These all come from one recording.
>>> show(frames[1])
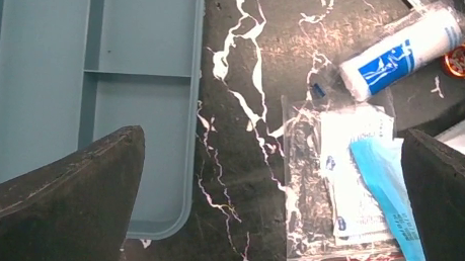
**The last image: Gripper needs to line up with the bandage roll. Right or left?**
Right.

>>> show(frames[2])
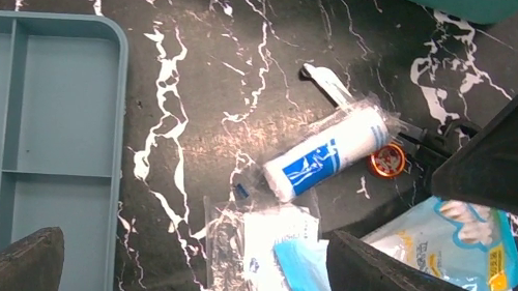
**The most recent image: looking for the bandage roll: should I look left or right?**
Right.

